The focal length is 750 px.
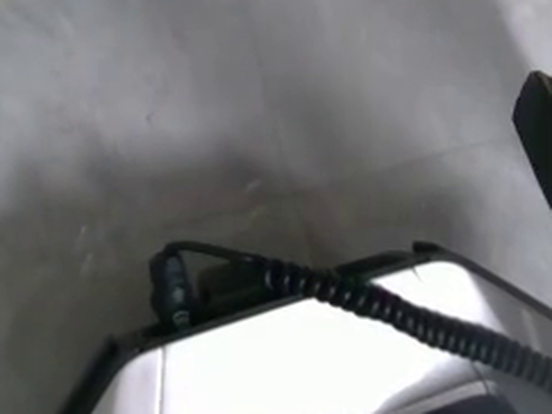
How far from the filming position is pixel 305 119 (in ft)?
2.409

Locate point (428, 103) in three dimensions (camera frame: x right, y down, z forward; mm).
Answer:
(153, -107, 771)

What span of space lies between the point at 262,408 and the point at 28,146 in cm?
33.1

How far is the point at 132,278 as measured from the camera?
2.269ft

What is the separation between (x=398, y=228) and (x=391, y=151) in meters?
0.077

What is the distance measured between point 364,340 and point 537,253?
38.3cm

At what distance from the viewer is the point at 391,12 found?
756 mm

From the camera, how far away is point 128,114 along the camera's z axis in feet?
2.240

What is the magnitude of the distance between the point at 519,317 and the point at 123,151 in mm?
363

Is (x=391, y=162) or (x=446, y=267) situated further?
(x=391, y=162)

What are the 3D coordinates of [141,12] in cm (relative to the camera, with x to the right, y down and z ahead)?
(-12.7, -18.4, 68.2)

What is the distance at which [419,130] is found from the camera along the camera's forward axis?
76.8cm

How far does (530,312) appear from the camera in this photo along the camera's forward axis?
1.778ft

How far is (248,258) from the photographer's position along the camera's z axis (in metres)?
0.490

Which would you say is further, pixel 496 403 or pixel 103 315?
pixel 103 315

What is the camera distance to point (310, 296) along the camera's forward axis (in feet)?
1.561

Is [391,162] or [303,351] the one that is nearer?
[303,351]

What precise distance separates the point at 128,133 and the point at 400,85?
0.280m

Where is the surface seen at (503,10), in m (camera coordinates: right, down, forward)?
(0.237, -0.207, 0.791)

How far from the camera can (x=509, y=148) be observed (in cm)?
80.3

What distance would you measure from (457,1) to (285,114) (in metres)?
0.222
